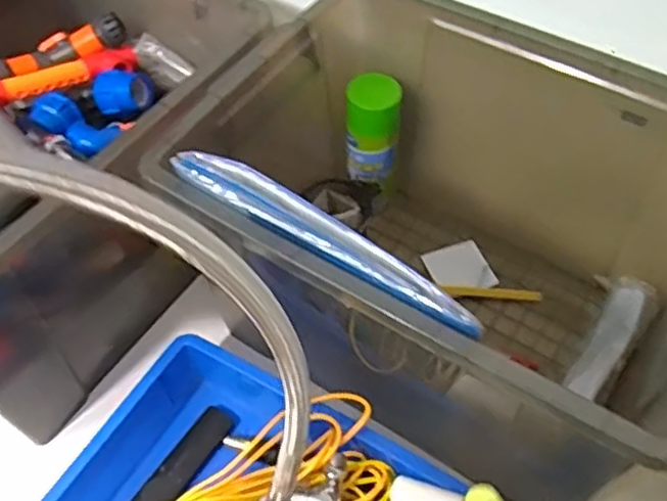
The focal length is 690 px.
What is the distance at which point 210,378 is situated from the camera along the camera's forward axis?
78.8 centimetres

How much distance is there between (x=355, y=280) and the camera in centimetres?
52.3

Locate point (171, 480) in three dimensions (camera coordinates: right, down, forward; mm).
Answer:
(-171, 242, 728)

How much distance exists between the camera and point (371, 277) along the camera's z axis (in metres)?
0.522

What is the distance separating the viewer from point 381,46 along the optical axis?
0.796m

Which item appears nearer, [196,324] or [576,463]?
[576,463]

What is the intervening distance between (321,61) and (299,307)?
29.6cm

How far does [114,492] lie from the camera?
0.728 metres

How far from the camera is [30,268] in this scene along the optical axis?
1.956 ft

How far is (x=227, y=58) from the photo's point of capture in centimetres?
69.2

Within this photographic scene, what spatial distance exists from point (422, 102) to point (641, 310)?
0.350 m

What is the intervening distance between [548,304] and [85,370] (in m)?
0.558

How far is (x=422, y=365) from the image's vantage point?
0.748 meters

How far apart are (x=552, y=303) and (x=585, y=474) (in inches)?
10.95

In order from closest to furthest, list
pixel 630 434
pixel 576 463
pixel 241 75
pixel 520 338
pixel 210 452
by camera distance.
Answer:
pixel 630 434 < pixel 576 463 < pixel 241 75 < pixel 210 452 < pixel 520 338

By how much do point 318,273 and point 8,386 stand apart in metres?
0.438

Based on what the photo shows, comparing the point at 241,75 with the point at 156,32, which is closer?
the point at 241,75

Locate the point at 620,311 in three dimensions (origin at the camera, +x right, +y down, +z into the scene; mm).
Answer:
(315, 67, 757)

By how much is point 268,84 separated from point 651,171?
412 millimetres

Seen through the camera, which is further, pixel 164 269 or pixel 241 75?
pixel 164 269

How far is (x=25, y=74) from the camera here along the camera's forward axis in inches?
31.54

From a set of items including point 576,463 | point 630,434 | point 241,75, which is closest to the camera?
point 630,434

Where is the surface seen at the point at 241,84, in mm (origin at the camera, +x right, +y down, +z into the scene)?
(-89, -161, 670)
